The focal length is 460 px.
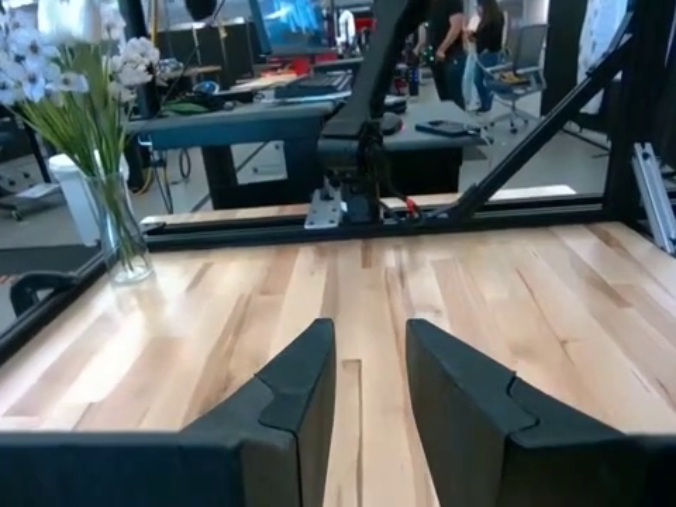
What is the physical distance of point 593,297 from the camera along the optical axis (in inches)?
18.40

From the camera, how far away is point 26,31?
435mm

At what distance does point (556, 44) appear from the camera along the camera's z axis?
3705 millimetres

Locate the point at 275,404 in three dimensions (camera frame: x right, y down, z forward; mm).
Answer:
(-9, 22, 64)

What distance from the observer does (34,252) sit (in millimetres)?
2996

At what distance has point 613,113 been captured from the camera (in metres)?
0.594

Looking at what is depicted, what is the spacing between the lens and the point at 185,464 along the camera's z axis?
0.035 m

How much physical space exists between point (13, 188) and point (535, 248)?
458.8cm

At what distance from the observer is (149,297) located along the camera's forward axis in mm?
551

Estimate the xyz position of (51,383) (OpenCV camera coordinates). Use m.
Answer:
(-0.265, 0.120, 0.412)

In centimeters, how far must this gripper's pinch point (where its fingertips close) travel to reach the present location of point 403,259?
48.0

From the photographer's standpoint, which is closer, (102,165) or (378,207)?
(102,165)

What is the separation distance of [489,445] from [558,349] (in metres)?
0.379

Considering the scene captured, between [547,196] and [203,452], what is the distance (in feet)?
2.431

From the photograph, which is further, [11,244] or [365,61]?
[11,244]

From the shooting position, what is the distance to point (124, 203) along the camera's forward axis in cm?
57.7

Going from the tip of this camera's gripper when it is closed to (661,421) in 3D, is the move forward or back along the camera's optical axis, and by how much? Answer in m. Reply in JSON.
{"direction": "forward", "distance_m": 0.206}

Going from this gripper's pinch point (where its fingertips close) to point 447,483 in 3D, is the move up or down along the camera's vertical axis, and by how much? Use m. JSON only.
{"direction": "down", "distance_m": 0.021}

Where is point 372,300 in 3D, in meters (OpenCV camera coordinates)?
(0.037, 0.052, 0.500)

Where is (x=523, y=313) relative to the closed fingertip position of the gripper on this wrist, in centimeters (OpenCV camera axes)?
(17.5, 3.9, 34.3)

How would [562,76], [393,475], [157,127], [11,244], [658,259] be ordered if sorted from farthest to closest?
[562,76]
[11,244]
[157,127]
[658,259]
[393,475]

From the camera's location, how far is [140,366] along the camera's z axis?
1.400 feet

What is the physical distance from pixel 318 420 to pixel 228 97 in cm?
113.5

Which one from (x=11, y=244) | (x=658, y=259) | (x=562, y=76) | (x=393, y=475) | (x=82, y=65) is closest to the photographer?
(x=393, y=475)

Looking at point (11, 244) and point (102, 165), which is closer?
point (102, 165)

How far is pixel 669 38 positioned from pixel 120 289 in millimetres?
727

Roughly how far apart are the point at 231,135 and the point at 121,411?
2.301 ft
